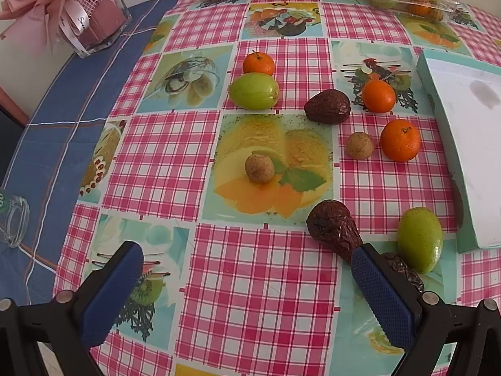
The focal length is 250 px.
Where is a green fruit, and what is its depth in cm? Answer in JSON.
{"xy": [420, 240], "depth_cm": 14.4}
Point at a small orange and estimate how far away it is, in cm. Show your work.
Pixel: (258, 63)
Opposite edges: (243, 62), (275, 65)
Size in the image = √((275 − 243)² + (65 − 62)²) = 32 px
Physical size ≈ 3.5 cm
Depth = focal length × physical size ÷ size in the image = 250 × 3.5 ÷ 32 = 27.3 cm
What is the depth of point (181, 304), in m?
0.186
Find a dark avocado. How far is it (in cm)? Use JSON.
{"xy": [335, 229], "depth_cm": 16.4}
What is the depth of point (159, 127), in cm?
27.7
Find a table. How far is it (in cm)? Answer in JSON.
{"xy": [253, 291], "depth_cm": 18.2}
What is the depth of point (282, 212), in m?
0.207
